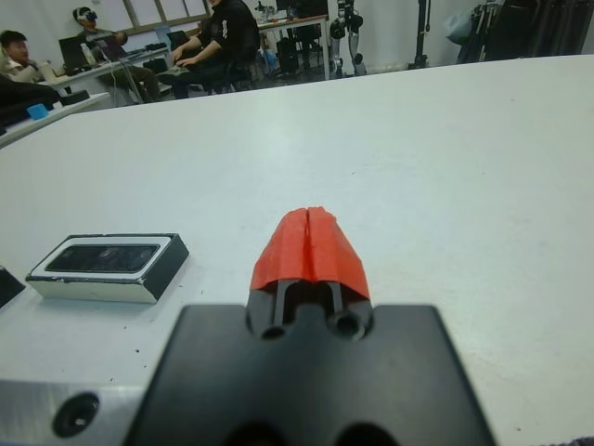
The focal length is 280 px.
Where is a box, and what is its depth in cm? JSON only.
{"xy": [94, 289], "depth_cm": 18.4}
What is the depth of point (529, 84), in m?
0.422
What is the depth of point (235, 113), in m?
0.544
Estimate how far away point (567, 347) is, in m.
0.122
